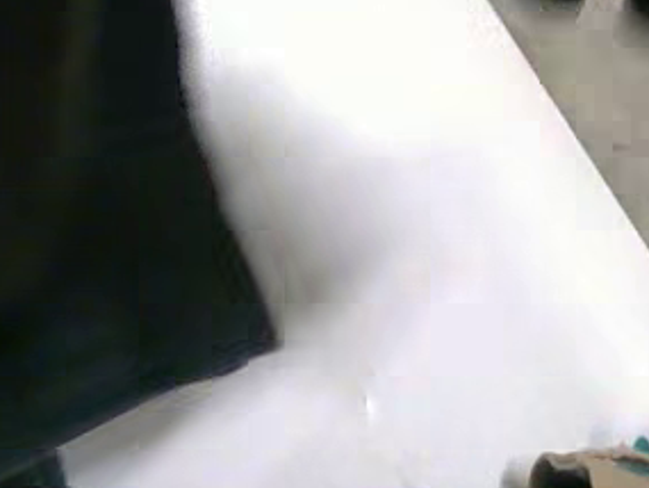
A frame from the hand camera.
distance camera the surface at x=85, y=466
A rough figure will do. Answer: ~171 mm
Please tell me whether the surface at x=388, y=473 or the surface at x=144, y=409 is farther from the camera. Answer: The surface at x=388, y=473
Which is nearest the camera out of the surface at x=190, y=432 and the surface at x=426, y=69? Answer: The surface at x=190, y=432
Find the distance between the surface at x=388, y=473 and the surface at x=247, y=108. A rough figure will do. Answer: ~115 mm
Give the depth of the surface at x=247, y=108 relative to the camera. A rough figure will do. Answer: ~274 mm
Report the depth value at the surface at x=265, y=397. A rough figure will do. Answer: ~216 mm
